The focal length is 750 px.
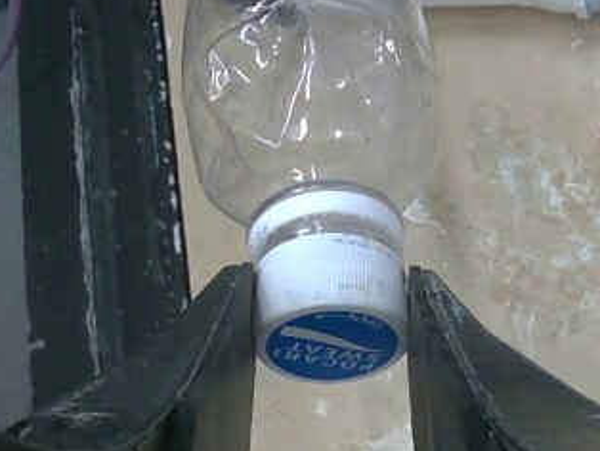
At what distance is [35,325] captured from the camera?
471 mm

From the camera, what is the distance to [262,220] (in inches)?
5.74

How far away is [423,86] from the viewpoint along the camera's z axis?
167 millimetres

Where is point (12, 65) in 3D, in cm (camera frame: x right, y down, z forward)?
(-19.3, -10.8, 51.2)

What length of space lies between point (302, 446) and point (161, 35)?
26.2 centimetres

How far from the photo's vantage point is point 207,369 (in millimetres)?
95

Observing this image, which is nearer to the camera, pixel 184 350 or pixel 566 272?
pixel 184 350

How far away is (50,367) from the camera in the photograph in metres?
0.462

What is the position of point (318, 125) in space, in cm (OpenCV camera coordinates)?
(0.4, -2.1, 15.5)

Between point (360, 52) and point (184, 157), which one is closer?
point (360, 52)

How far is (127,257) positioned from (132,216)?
0.079ft

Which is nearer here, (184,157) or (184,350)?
(184,350)

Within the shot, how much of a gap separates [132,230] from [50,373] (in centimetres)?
9.9

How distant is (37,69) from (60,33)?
2.9 centimetres

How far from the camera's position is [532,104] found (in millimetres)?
373

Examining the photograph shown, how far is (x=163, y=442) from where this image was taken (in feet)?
0.237

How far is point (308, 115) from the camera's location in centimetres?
15.6

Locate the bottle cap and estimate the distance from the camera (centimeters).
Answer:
(327, 333), 13.4 centimeters
